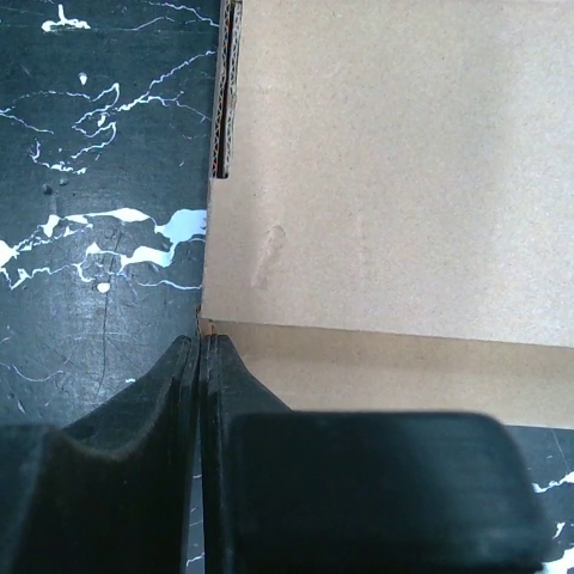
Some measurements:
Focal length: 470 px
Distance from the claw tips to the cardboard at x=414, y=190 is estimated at 8 centimetres.
